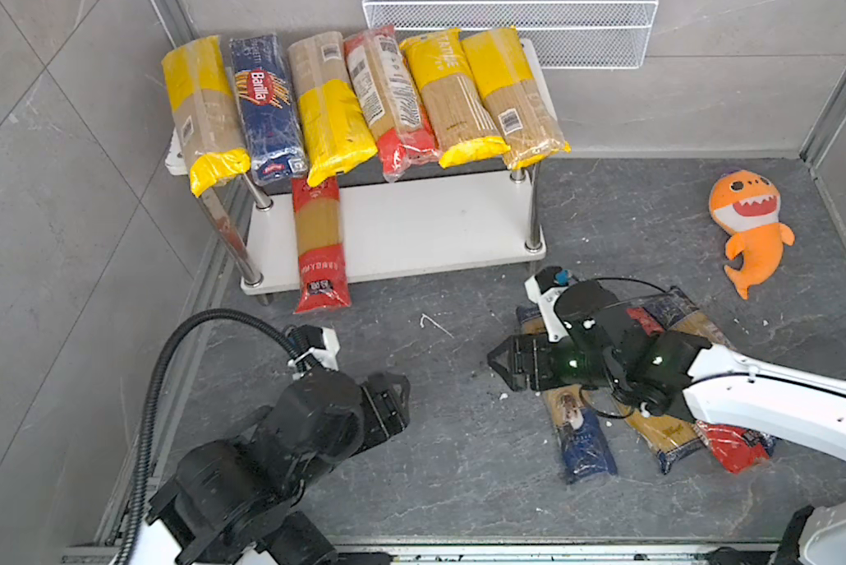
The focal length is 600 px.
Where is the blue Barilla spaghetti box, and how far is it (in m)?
(274, 139), 0.709 m
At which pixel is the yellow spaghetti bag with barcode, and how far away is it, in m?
(525, 123), 0.739 m
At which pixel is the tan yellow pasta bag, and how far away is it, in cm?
(337, 133), 72.9 cm
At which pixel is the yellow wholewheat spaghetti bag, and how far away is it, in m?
(455, 104), 0.762 m
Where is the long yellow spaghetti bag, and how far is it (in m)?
(215, 152), 0.698 m
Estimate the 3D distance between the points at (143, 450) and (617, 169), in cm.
94.6
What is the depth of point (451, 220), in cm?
106.5
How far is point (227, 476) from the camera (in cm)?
48.2
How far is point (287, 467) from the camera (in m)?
0.51
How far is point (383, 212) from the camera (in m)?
1.06
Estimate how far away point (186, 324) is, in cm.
53.7
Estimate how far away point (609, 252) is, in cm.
108.7
